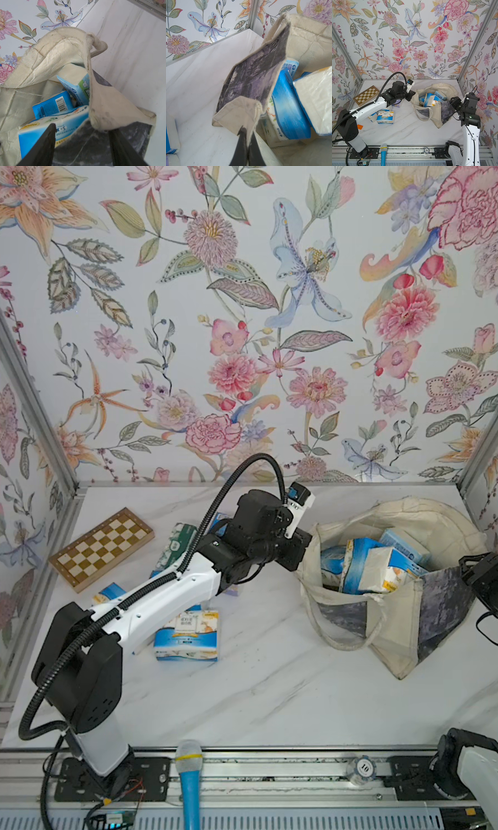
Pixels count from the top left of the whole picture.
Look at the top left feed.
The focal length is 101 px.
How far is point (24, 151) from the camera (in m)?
0.167
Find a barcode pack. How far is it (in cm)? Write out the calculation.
Pixel: (50, 106)
Endpoints: (33, 111), (70, 99)
Size in the image = sqrt((70 - 33)^2 + (111 - 99)^2) = 39 px
True size: about 9.7 cm
Depth = focal length * true size / size in the image = 101 * 9.7 / 39 = 25.1 cm
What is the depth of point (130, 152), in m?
0.063
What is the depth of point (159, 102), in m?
0.267
